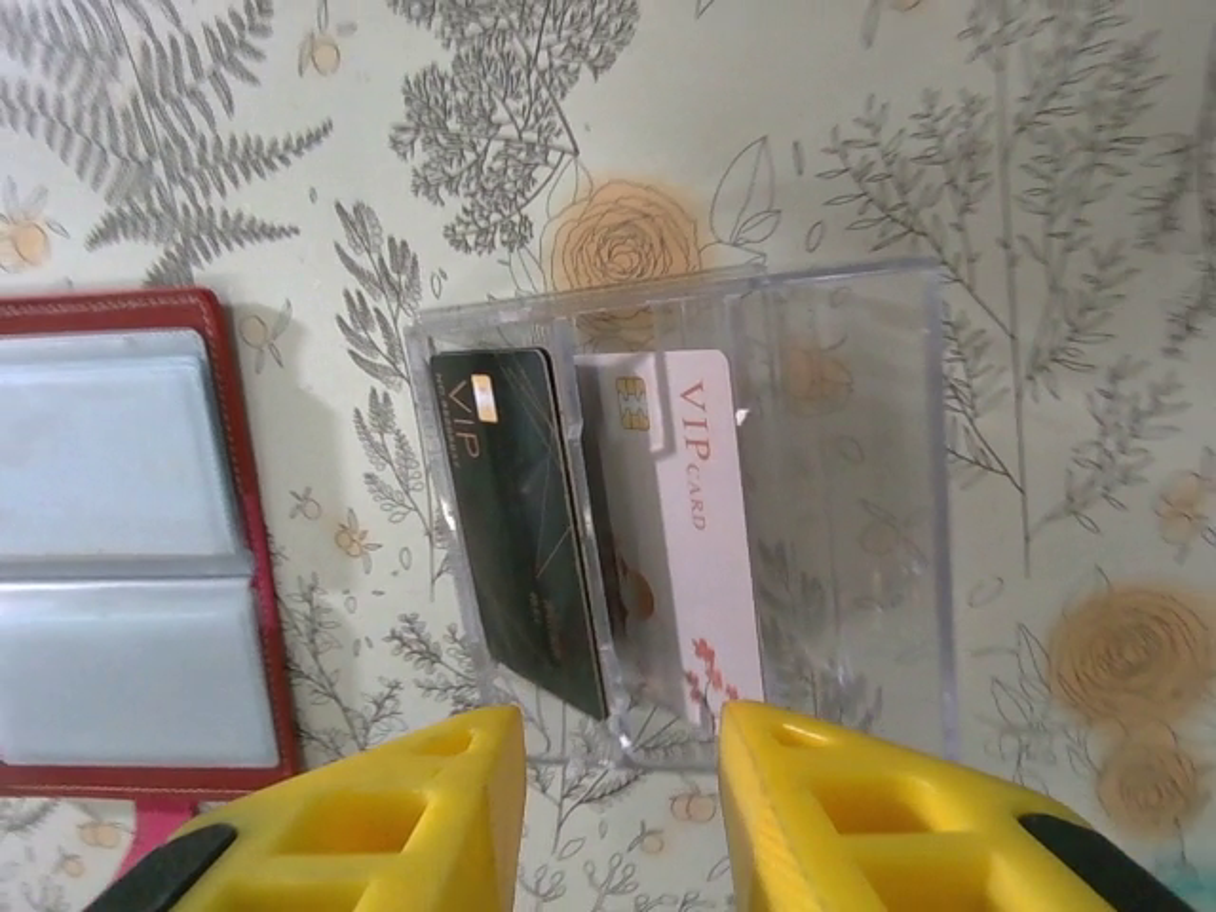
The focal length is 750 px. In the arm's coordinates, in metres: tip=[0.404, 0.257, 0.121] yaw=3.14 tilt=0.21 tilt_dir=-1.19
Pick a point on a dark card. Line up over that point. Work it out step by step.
Dark card: at (517, 523)
Where the gripper would land: (643, 536)
Offset right in the image ≈ -0.030 m
Offset up in the image ≈ 0.000 m
Image right, in the arm's axes = (cos(yaw), sin(yaw)) = (cos(3.14), sin(3.14)) = (-1.000, 0.002)
Image up, in the arm's axes = (-sin(yaw), cos(yaw)) = (-0.002, -1.000)
Move = offset right * image right + offset up * image up = -0.030 * (-1.000, 0.002) + 0.000 * (-0.002, -1.000) = (0.030, 0.000) m
Target = tip + move = (0.404, 0.257) + (0.030, 0.000) = (0.434, 0.257) m
Length of the move = sqrt(0.030^2 + 0.000^2) = 0.030 m
Already lined up (within 0.02 m)? 0.030 >= 0.02, so no
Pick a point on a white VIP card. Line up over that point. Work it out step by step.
White VIP card: at (681, 513)
Where the gripper would land: (643, 536)
Offset right in the image ≈ 0.008 m
Offset up in the image ≈ 0.007 m
Image right, in the arm's axes = (cos(yaw), sin(yaw)) = (cos(3.14), sin(3.14)) = (-1.000, 0.002)
Image up, in the arm's axes = (-sin(yaw), cos(yaw)) = (-0.002, -1.000)
Move = offset right * image right + offset up * image up = 0.008 * (-1.000, 0.002) + 0.007 * (-0.002, -1.000) = (-0.008, -0.007) m
Target = tip + move = (0.404, 0.257) + (-0.008, -0.007) = (0.396, 0.250) m
Length of the move = sqrt((-0.008)^2 + (-0.007)^2) = 0.011 m
Already lined up (within 0.02 m)? 0.011 < 0.02, so yes
